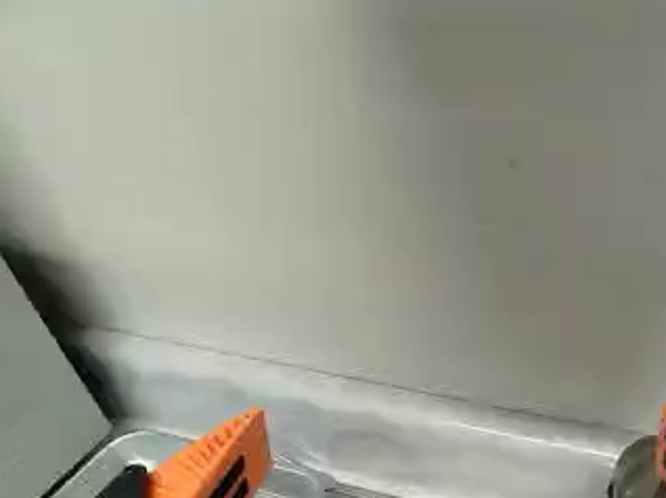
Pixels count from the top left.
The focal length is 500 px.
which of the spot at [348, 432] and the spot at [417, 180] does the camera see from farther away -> The spot at [348, 432]
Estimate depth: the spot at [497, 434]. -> ~33.9 centimeters
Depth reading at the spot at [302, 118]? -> ~32.1 centimeters
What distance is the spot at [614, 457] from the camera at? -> ~29.8 centimeters
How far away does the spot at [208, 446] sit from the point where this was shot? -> ~15.6 centimeters
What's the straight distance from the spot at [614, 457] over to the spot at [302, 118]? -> ~30.6 centimeters
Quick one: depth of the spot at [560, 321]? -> ~29.4 centimeters
